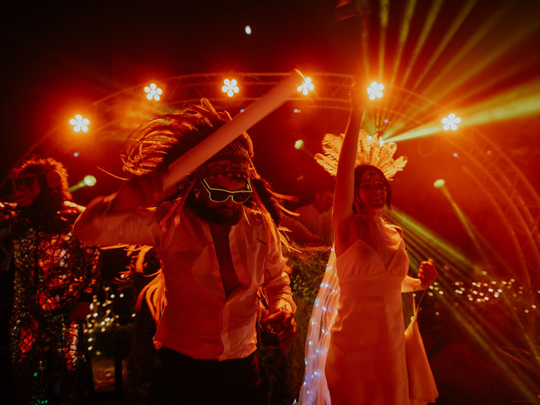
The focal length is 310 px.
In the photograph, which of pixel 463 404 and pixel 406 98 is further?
pixel 406 98

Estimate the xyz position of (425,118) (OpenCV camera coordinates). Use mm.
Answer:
(4094, -2209, 7953)

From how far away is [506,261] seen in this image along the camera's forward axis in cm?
916

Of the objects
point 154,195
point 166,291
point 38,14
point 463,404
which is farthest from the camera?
point 38,14

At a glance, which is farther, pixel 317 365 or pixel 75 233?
pixel 317 365

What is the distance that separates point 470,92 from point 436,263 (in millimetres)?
4978

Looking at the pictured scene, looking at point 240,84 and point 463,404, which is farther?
point 240,84

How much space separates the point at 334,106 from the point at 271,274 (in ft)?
23.7

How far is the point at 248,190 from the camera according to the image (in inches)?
71.9

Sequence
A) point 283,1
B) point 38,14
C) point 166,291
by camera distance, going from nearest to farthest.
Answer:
point 166,291 < point 38,14 < point 283,1

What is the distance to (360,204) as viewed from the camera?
2.66 metres

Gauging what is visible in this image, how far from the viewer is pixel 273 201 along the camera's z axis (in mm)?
2256

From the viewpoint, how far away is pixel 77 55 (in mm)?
7785

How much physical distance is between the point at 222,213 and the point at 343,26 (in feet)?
27.7

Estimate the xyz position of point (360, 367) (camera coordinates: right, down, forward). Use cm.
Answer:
(64, 118, 217)

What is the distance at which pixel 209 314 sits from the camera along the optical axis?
1692mm

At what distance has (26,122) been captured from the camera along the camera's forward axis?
7.72 metres

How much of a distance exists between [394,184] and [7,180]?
10492 millimetres

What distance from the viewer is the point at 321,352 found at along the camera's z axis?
271 centimetres

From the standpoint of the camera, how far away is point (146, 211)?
1.72m

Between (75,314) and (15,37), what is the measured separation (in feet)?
23.6

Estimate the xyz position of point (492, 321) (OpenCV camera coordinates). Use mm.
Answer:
(4602, 2465, 6237)

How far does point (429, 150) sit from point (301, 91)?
15.7ft
